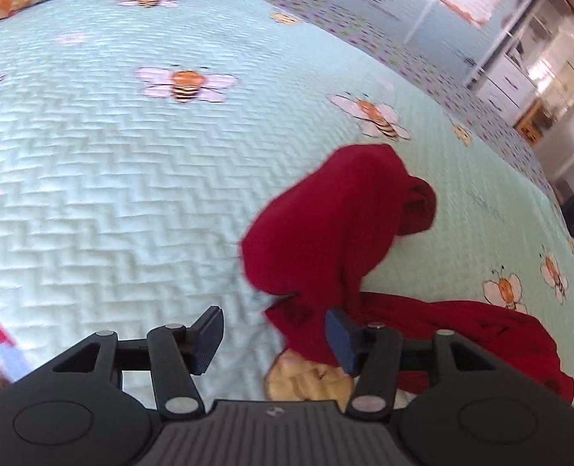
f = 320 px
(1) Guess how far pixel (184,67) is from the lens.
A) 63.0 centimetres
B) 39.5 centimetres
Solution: B) 39.5 centimetres
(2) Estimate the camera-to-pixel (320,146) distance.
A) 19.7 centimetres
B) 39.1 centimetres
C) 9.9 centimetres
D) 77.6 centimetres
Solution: B) 39.1 centimetres
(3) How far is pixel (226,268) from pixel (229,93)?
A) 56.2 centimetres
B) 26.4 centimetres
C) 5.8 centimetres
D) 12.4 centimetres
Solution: B) 26.4 centimetres
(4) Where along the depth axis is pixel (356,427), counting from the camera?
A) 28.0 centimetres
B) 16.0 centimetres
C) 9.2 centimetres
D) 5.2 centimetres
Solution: D) 5.2 centimetres
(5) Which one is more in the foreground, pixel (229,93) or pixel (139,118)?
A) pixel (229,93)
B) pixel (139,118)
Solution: B) pixel (139,118)
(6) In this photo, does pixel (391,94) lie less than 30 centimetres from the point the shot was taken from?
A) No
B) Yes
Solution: A) No
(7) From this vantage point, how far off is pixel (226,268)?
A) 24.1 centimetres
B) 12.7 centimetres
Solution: A) 24.1 centimetres
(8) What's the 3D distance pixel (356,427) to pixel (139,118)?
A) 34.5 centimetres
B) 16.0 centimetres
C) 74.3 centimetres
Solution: A) 34.5 centimetres
